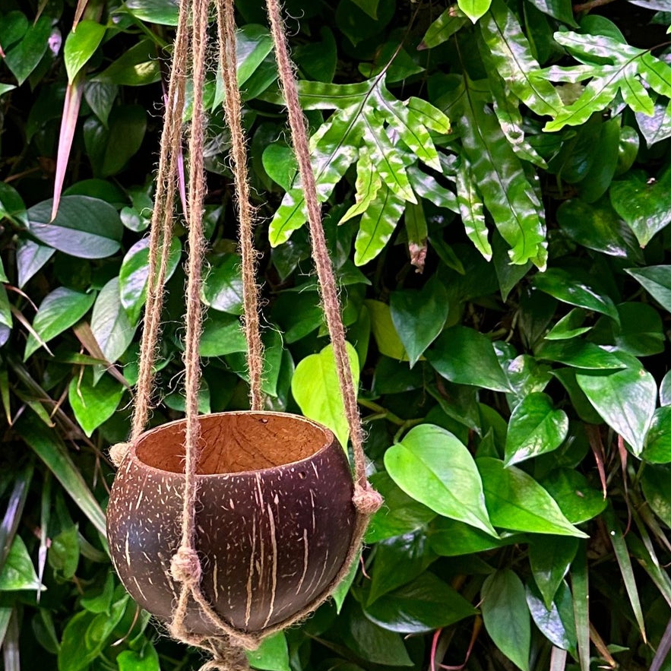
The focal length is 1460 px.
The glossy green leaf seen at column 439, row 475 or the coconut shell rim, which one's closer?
The coconut shell rim.
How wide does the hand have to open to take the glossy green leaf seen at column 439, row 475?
1.9 inches.
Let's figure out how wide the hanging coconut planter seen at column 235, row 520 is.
4.6 inches.
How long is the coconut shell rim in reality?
3.9 inches.
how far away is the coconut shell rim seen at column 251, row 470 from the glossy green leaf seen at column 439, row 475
10.6 inches.
